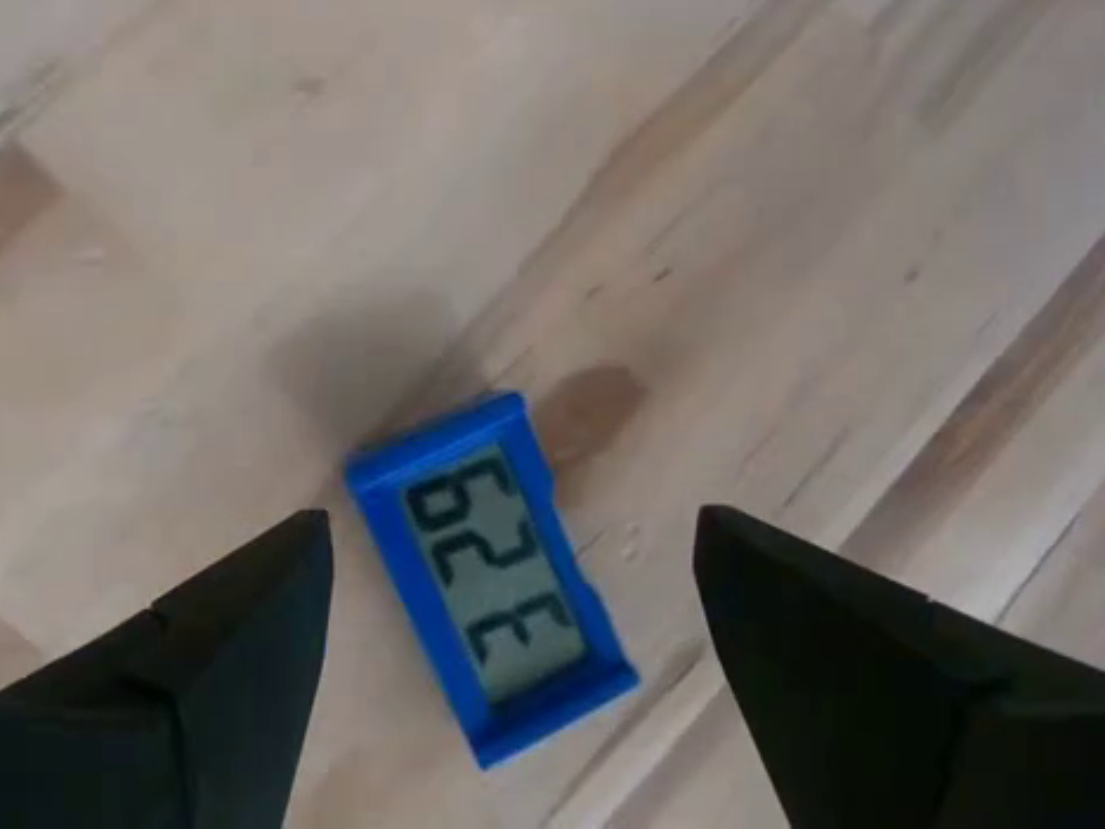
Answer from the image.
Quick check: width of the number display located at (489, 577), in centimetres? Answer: 3.3
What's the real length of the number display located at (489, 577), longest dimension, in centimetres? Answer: 6.2
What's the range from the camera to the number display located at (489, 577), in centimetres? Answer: 14.1
